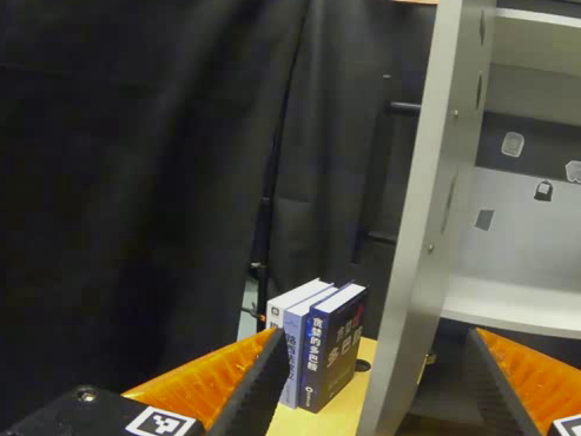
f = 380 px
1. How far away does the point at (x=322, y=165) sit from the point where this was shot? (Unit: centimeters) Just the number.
78.5
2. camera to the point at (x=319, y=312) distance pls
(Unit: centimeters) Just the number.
57.1
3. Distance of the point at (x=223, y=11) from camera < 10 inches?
no
